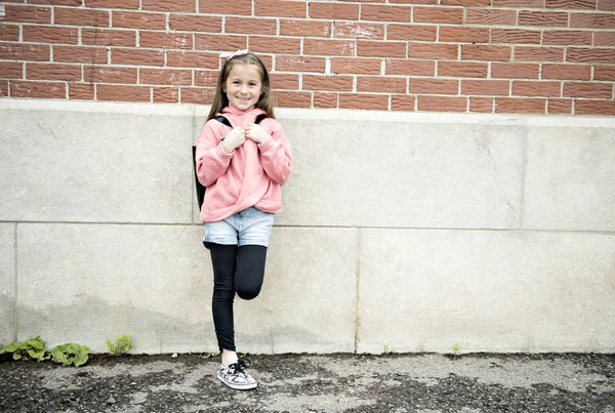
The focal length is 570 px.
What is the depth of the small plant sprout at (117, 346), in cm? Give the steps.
Edges: (107, 348), (132, 341)
Actual size ≈ 16.5 cm
Size in the image = sqrt((132 - 107)^2 + (348 - 341)^2) = 26 px
Distance from the camera = focal length * actual size / size in the image = 570 * 16.5 / 26 = 361.7 cm
